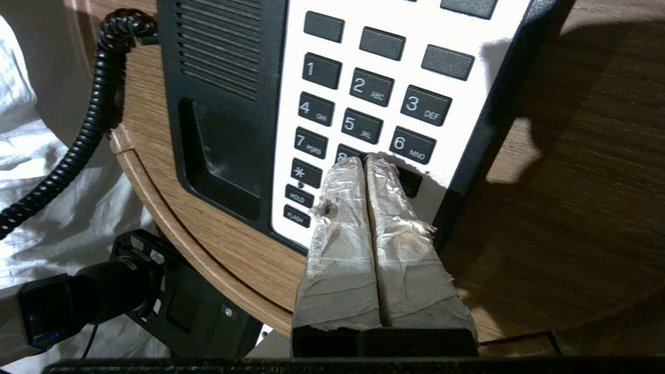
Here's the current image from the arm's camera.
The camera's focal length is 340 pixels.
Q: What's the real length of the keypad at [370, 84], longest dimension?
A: 1.5 centimetres.
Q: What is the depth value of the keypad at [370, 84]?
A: 12.0 centimetres.
